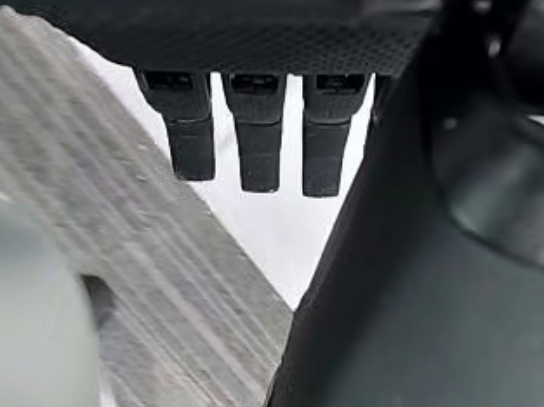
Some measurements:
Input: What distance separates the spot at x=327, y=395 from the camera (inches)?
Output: 2.4 in.
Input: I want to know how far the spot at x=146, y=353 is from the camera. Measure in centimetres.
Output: 62.1 cm.
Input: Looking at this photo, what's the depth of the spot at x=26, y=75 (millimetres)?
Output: 622 mm.
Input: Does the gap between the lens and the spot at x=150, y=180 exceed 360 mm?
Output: Yes.
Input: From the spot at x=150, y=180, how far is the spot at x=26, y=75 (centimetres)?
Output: 18.2 cm.
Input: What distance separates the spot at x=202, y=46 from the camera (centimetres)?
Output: 8.0 cm.
